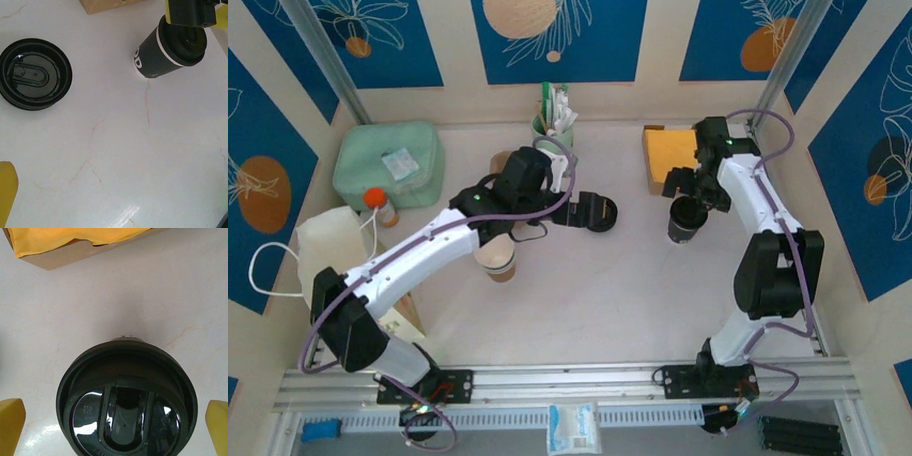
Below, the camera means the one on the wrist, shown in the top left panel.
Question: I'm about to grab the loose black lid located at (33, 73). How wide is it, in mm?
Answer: 88 millimeters

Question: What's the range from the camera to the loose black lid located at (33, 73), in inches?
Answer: 11.8 inches

